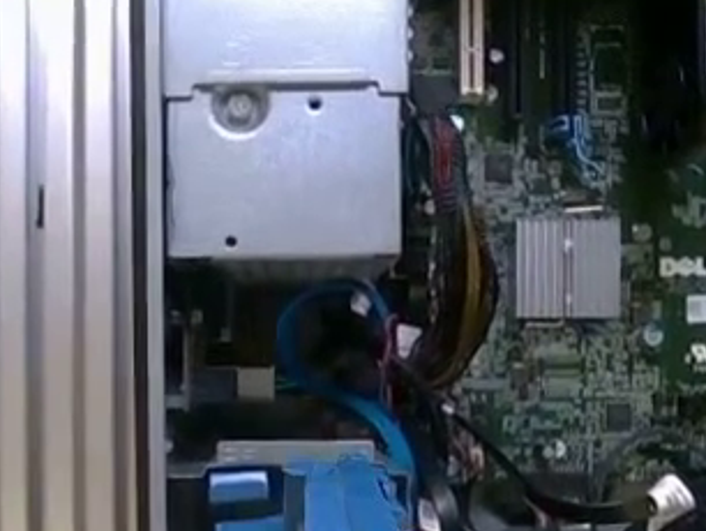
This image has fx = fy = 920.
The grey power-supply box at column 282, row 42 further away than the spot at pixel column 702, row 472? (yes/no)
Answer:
no
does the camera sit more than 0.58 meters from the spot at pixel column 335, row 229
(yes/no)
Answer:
no
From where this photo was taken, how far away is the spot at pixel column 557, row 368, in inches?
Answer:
15.5 inches
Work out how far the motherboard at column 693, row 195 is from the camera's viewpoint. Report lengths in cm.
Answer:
40.5 centimeters
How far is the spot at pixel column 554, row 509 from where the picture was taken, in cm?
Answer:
37.9 centimeters
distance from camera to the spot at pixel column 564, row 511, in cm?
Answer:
38.2 centimeters
